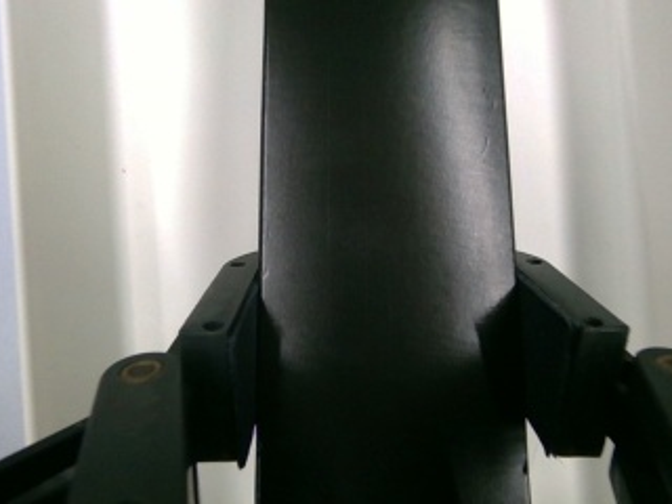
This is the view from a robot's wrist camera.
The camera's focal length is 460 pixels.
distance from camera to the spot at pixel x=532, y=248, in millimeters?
Approx. 162 millimeters
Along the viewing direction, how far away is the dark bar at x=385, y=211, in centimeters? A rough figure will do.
Approx. 8 centimeters
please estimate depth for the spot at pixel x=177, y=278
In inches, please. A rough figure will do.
Approx. 6 inches
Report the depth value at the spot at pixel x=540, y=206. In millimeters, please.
Approx. 163 millimeters
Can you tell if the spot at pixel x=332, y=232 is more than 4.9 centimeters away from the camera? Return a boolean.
True
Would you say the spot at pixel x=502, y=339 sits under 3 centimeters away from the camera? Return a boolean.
False
